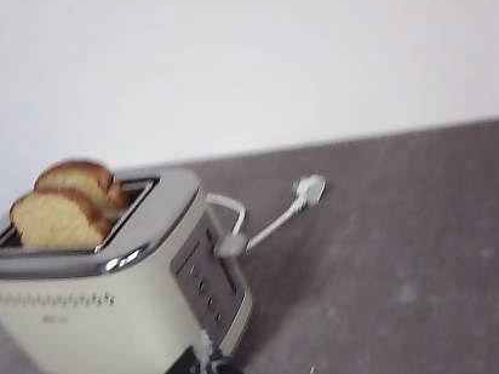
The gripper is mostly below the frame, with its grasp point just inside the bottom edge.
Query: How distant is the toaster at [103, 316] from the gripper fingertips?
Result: About 34.5 centimeters.
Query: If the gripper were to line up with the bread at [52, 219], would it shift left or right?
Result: Left.
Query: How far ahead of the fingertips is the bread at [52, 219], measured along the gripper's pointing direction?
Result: About 35.5 centimeters.
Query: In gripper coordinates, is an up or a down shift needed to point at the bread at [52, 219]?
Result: Down.
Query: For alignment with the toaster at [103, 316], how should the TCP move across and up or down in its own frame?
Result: Left: 8.5 centimeters, then down: 14.6 centimeters.
